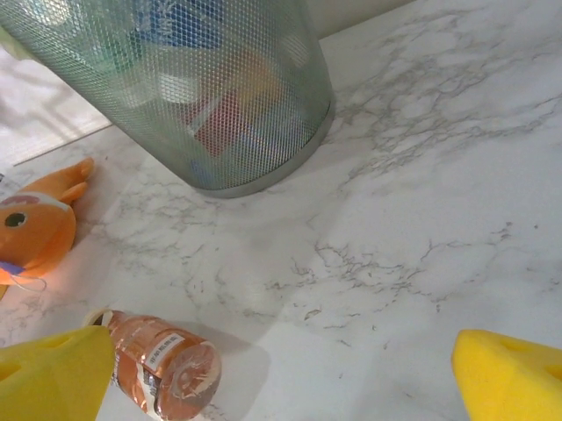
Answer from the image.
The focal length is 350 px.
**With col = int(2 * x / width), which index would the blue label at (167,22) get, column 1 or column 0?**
Column 0.

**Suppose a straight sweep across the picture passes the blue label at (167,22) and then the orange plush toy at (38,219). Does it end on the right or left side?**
Left.

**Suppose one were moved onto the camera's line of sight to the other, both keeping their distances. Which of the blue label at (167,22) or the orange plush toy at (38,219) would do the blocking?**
The blue label.

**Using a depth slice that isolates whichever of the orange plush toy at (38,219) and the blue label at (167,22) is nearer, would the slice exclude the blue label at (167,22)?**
No.

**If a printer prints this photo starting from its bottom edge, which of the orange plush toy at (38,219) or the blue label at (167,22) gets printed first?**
The orange plush toy.

